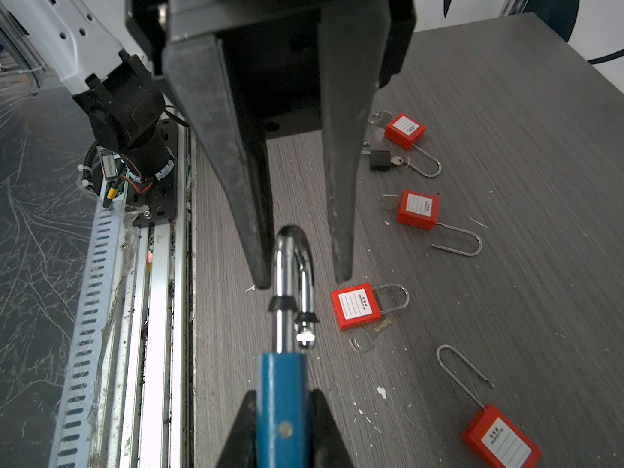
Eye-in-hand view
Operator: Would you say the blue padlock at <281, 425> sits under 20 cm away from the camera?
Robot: yes
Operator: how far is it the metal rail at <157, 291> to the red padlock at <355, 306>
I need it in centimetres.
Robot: 23.8
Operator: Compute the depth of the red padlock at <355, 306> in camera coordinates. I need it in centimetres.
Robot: 32.0
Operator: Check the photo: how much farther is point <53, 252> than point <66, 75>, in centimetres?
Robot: 7.8
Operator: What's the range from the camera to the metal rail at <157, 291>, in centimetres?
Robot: 33.9
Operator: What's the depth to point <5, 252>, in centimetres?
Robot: 35.2
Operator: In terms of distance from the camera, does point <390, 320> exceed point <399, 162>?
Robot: no
